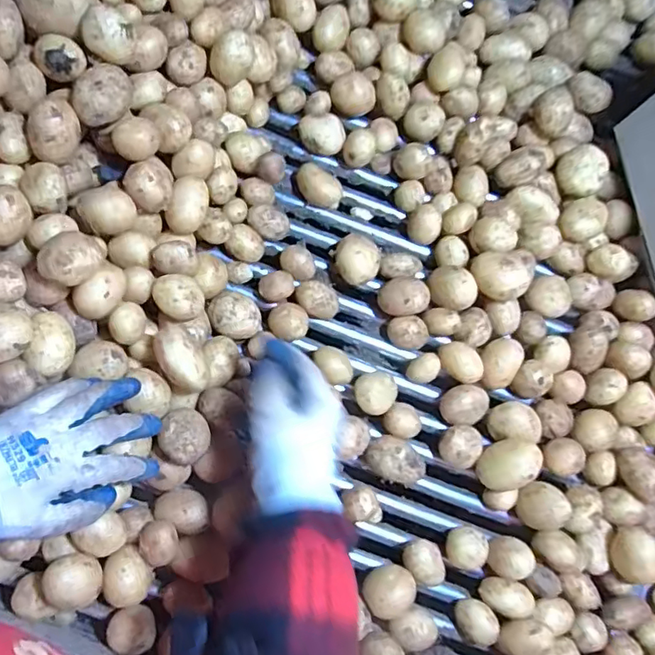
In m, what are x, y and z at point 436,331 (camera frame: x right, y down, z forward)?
(0.109, 0.006, 0.597)

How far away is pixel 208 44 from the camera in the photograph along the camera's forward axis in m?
0.562

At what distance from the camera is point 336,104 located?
63.8cm

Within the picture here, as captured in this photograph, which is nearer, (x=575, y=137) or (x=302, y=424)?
(x=302, y=424)

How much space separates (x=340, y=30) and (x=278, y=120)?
123mm

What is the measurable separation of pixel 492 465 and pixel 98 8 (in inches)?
21.26

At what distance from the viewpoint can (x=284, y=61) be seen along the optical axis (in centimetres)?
62.9

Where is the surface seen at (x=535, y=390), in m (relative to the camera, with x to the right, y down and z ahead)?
(0.208, 0.067, 0.595)

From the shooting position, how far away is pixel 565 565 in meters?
0.547

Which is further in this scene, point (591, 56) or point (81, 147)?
point (591, 56)

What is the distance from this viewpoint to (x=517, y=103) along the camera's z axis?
2.232 feet

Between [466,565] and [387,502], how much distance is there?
0.092 meters

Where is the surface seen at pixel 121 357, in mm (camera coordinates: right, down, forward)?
(-187, 27, 479)

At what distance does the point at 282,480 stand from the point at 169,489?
15.5cm

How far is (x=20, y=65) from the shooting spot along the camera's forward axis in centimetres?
46.6

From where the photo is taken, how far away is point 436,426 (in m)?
0.595

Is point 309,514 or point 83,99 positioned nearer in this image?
point 309,514

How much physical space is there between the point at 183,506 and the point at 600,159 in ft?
1.824

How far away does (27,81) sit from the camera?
1.533 feet

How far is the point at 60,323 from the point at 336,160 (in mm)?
359

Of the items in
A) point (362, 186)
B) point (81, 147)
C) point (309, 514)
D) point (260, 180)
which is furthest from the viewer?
point (362, 186)

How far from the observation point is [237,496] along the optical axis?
49.0 cm

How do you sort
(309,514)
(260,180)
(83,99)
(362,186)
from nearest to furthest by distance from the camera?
(309,514), (83,99), (260,180), (362,186)
